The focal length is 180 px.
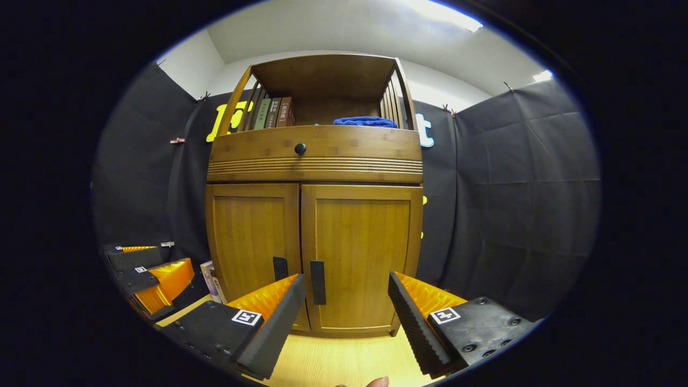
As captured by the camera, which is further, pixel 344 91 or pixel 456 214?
pixel 456 214

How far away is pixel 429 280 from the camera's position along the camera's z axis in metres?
1.03

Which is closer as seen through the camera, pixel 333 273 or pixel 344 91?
pixel 333 273

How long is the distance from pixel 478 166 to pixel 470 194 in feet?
0.72

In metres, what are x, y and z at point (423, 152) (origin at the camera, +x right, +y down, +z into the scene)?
(0.504, -0.328, 0.998)

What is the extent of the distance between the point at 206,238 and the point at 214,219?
55.3 centimetres

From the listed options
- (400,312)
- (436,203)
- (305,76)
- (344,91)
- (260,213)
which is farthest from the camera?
(436,203)

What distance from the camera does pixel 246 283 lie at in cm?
35.9

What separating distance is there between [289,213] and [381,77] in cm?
70.3

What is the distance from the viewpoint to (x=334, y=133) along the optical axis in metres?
0.38

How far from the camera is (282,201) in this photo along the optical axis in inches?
14.23

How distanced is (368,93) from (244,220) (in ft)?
2.63

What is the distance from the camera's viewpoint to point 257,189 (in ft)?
1.17

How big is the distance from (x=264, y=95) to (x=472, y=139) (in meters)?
1.28

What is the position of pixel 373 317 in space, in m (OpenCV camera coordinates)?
(0.078, 0.376, 0.365)

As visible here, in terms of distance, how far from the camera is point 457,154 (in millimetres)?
1036

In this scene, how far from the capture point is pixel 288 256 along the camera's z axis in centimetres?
35.9

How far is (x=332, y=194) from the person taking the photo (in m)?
0.36

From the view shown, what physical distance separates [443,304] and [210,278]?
2.371 feet

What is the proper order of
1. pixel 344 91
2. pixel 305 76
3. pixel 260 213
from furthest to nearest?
pixel 344 91, pixel 305 76, pixel 260 213

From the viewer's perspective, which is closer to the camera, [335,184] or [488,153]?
[335,184]

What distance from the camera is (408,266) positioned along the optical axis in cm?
36.2

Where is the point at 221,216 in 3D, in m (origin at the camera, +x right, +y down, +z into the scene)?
(-0.312, 0.053, 0.351)
